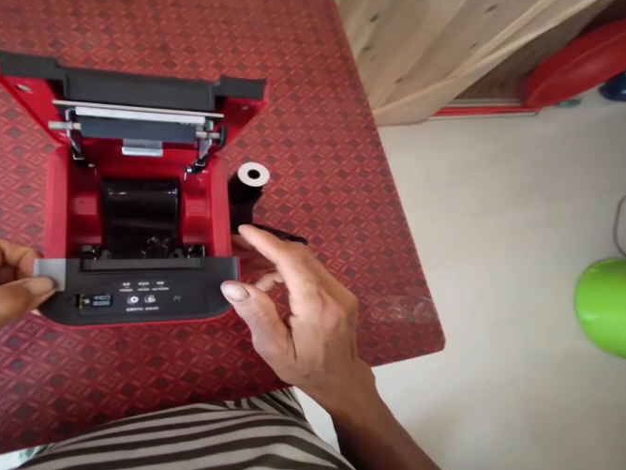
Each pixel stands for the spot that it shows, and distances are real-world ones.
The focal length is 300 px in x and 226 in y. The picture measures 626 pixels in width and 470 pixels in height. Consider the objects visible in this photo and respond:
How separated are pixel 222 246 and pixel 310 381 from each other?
0.416 ft

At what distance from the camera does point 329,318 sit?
0.183 m

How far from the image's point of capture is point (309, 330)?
0.182 m

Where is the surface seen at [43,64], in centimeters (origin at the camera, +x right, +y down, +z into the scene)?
(-10.9, -9.6, 10.1)

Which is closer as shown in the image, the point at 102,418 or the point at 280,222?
the point at 102,418

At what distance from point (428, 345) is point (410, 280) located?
9.4 centimetres

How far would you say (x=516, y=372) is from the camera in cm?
176.5

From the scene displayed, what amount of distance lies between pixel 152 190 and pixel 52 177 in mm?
69

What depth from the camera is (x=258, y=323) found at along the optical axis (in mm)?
173

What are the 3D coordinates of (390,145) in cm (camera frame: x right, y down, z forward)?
(29.3, -49.6, 149.2)

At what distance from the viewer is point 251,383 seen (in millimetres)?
276

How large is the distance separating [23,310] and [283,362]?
0.497ft

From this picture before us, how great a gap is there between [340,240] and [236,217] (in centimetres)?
12.7

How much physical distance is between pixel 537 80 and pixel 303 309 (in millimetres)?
2077

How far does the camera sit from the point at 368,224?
385mm

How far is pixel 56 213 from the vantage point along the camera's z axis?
0.146 m

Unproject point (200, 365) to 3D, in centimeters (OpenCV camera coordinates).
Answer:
(-9.8, 15.8, 25.2)

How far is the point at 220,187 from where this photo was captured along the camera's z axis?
8.23 inches

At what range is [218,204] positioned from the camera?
0.205 meters
